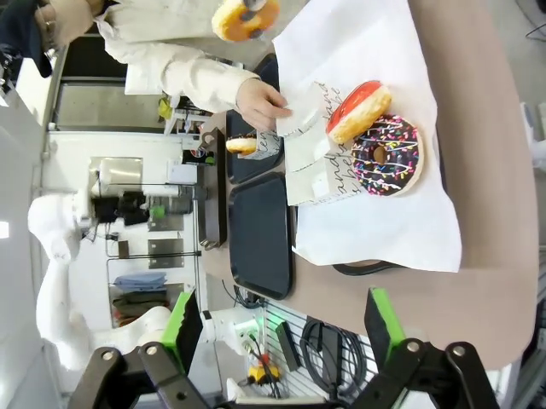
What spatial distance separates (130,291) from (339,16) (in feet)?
12.789

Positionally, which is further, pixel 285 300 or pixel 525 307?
pixel 285 300

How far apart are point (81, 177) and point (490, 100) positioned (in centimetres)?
430.6

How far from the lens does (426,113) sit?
285 mm

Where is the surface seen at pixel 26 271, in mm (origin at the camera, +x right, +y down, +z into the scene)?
(-2914, 716, 2750)

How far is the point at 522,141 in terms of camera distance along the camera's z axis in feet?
0.701

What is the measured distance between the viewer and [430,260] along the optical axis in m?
0.282

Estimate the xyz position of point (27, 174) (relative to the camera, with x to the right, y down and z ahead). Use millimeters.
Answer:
(-3013, -446, 2913)

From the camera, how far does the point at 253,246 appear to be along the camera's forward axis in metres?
0.746

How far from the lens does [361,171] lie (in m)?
0.349

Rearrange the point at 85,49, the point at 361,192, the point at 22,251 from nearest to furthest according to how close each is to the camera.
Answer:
the point at 361,192
the point at 22,251
the point at 85,49

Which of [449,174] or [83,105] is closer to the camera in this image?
[449,174]

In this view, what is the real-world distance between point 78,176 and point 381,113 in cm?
420.6

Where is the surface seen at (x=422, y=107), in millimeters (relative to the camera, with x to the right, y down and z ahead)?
(158, -109, 289)

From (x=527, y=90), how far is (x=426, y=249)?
0.633ft

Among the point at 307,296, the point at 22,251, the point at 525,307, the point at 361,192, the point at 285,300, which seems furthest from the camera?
the point at 22,251

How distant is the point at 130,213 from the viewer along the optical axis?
685mm

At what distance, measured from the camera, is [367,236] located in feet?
1.274

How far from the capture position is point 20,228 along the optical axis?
270.4 cm

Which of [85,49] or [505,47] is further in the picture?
[85,49]

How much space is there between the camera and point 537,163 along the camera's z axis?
21.6cm

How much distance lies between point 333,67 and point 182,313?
1.358ft

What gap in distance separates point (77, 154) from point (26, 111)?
0.968 m
